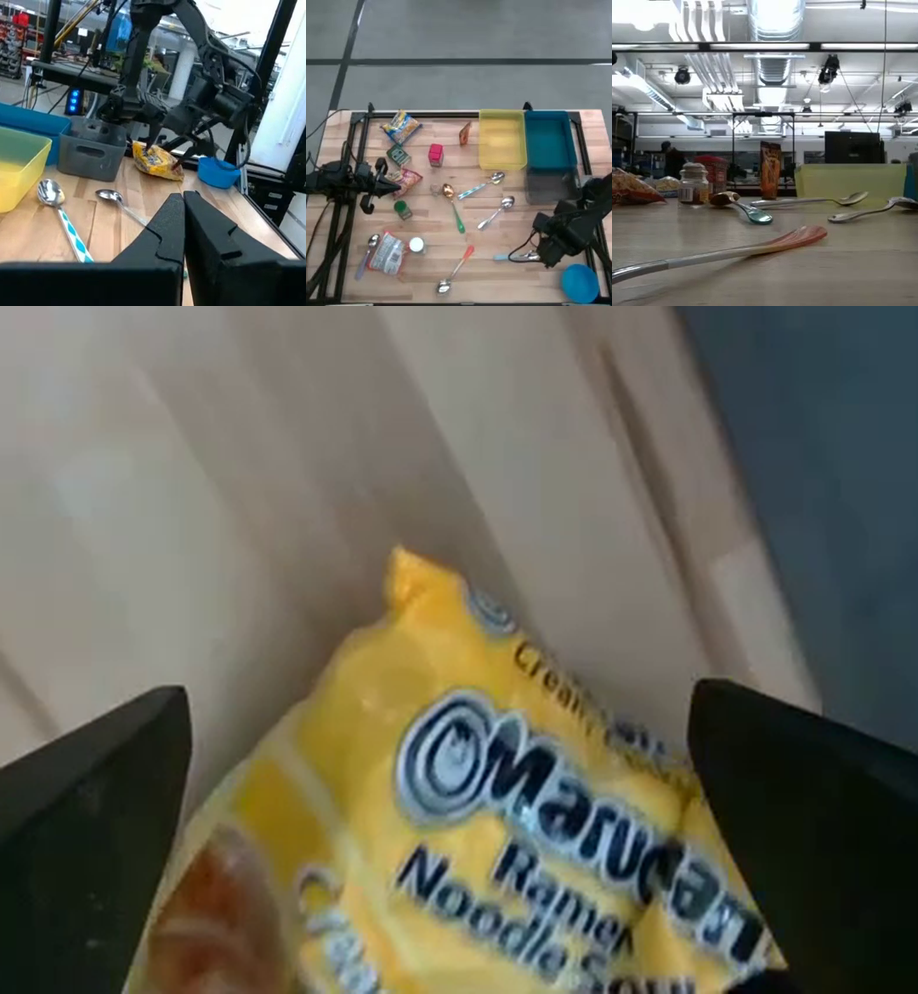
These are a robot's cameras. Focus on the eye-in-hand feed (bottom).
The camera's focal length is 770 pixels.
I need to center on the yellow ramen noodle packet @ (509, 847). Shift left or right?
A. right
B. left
A
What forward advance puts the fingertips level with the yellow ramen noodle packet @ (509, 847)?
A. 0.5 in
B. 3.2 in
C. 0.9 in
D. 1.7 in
A
